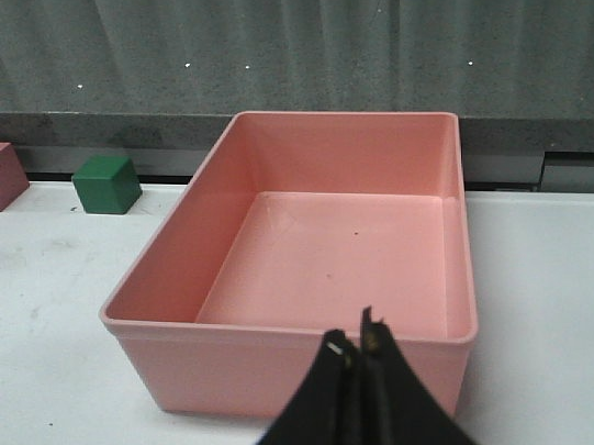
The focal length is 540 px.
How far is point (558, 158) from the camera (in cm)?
61.7
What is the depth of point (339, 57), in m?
0.76
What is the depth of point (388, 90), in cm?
65.9
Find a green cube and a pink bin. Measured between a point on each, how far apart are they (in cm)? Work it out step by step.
Green cube: pixel (105, 181), depth: about 60.7 cm
Pink bin: pixel (313, 218), depth: about 60.2 cm
Difference across the image: about 23.5 cm
Depth difference = 60.7 - 60.2 = 0.5 cm
Straight-line distance = sqrt(difference across the image^2 + depth difference^2) = sqrt(23.5^2 + 0.5^2) = 23.5 cm
